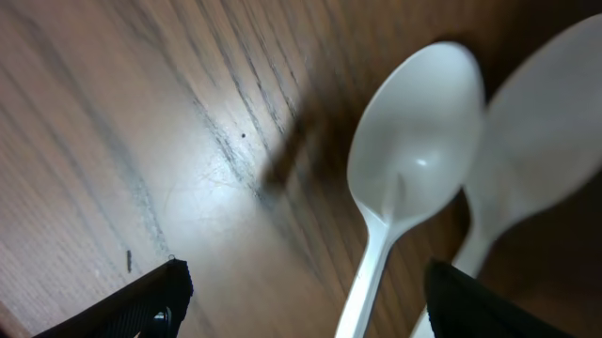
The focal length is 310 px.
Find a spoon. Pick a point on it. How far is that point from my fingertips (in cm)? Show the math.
Where the fingertips would meet: at (300, 277), depth: about 9.5 cm
Spoon: at (415, 146), depth: about 10.1 cm
Forward = object depth - fingertip depth = 10.1 - 9.5 = 0.6 cm
Right of the fingertips: about 3.8 cm
Down from the fingertips: about -4.1 cm
Total distance = sqrt(forward^2 + right^2 + down^2) = sqrt(0.6^2 + 3.8^2 + (-4.1)^2) = 5.6 cm
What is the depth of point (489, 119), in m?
0.09
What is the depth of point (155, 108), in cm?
11.7
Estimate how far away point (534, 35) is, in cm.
9.0
